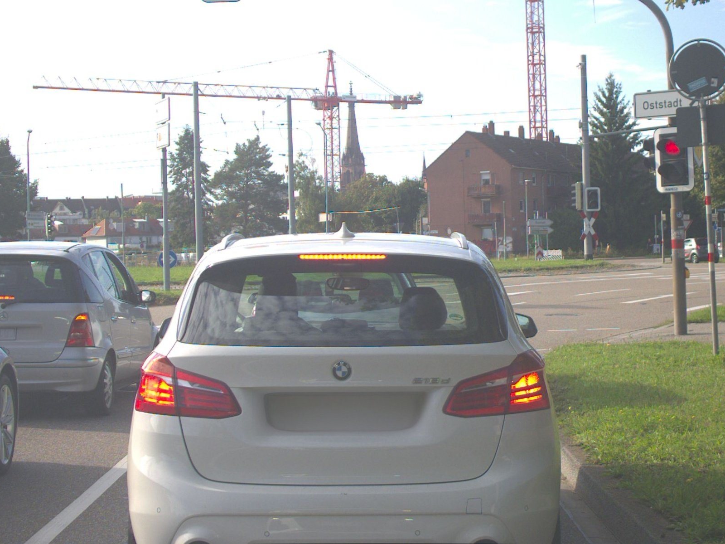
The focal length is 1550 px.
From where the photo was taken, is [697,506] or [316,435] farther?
[697,506]

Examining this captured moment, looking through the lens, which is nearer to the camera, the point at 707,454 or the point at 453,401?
the point at 453,401

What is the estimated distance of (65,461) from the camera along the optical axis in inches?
438

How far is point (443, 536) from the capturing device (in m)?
5.77

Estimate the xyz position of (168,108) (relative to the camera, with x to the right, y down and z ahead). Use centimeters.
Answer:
(-487, -409, 3902)

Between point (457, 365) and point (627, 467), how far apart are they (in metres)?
3.88

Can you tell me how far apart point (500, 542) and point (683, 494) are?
2.65 m

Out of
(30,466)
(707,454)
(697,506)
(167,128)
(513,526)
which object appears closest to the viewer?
(513,526)

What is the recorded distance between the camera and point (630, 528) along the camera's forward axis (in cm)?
788

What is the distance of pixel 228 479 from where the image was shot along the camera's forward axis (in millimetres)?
5878

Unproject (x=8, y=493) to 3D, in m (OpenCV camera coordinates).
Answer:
(-2.19, 1.36, 9.62)

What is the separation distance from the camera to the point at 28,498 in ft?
30.8

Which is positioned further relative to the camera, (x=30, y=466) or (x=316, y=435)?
(x=30, y=466)

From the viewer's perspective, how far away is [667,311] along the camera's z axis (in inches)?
1234

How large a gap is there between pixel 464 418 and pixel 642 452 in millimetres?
4355

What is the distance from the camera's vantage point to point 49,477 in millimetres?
10277

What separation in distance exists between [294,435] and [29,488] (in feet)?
14.6

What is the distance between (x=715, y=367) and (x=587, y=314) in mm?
13841

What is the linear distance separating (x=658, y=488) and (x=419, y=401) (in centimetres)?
306

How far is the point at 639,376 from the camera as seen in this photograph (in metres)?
15.1

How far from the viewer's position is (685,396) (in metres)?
13.2

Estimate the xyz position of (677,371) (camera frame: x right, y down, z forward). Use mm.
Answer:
(3222, 1011, 15862)

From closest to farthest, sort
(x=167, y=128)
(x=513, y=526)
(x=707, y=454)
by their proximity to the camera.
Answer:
(x=513, y=526)
(x=707, y=454)
(x=167, y=128)
